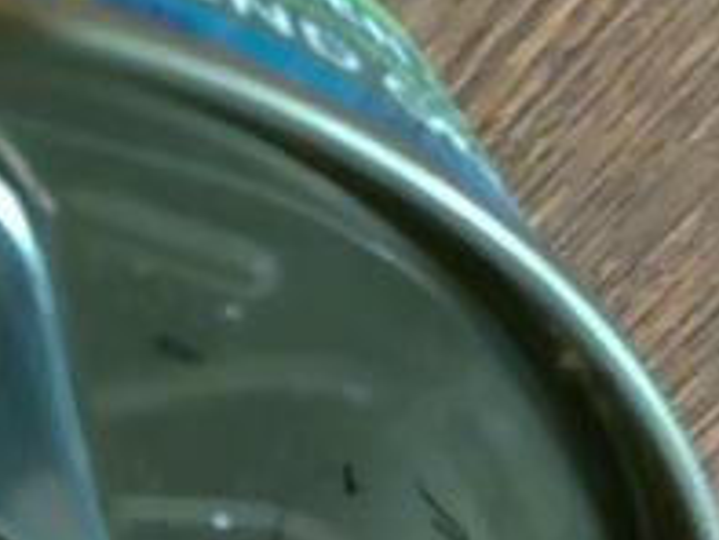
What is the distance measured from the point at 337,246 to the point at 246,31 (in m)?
0.011

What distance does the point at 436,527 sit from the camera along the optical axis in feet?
0.214

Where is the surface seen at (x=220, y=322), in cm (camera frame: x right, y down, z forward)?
(-0.7, 0.3, 5.8)

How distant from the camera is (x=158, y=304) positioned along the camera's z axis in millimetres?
57

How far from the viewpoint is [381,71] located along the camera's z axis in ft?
0.202

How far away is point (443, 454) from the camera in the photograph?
0.207 ft

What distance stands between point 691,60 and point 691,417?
0.028m

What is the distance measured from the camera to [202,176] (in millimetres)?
54

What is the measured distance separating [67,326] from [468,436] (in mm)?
21

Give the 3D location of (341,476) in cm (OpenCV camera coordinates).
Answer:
(-0.1, 1.1, 6.3)

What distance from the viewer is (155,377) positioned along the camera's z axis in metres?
0.058

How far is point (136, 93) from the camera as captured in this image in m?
0.051

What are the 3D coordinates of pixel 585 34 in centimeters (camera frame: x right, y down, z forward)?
(1.3, -1.4, 7.5)

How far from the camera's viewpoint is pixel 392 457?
6.3cm

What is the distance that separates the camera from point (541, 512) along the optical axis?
0.066 m

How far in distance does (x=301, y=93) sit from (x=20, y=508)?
25 millimetres
